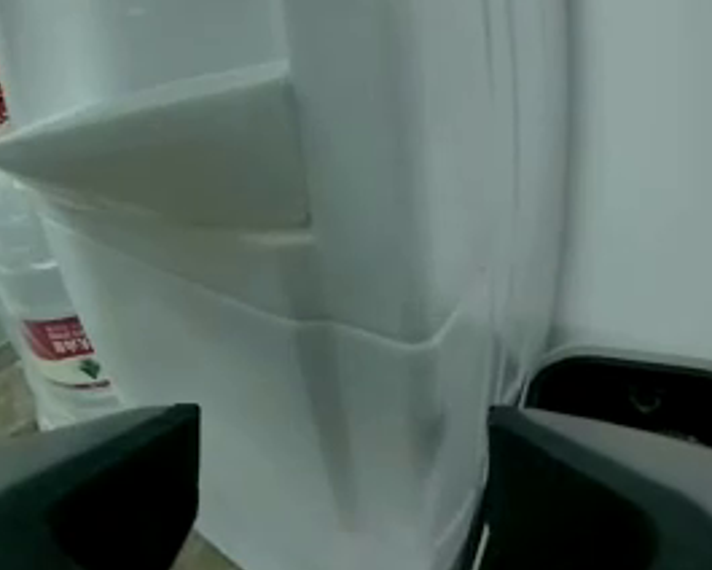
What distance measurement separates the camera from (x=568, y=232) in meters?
0.30

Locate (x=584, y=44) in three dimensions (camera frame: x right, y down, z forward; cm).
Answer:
(16.3, -16.0, 23.0)

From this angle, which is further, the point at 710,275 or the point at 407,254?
the point at 710,275

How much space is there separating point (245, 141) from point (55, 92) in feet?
0.66

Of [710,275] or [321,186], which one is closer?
[321,186]

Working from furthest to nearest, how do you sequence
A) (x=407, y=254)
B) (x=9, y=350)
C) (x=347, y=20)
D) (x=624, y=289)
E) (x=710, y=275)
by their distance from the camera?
(x=9, y=350) > (x=624, y=289) > (x=710, y=275) > (x=407, y=254) > (x=347, y=20)

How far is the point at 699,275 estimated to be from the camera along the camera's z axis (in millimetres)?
261

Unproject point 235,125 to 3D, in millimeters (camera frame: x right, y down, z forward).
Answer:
(-27, -35, 83)

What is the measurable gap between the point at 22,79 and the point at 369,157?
255 mm

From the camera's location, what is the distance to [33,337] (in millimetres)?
402

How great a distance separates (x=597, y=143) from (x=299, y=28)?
27.4 cm

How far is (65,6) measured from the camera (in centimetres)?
15.2

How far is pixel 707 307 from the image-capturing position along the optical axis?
0.876 feet

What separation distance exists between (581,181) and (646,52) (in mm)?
104

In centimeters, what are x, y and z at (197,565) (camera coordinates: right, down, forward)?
(-17.0, 32.2, 40.8)

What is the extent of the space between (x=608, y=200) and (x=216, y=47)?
0.950 feet

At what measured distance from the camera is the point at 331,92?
71 millimetres

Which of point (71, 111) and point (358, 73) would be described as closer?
point (358, 73)

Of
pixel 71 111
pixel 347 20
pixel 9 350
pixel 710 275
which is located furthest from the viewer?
pixel 9 350

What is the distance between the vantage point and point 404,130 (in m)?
0.07

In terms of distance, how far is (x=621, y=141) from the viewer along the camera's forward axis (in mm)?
250

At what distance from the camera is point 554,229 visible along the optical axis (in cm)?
28.6

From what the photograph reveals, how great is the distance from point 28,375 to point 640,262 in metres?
0.71
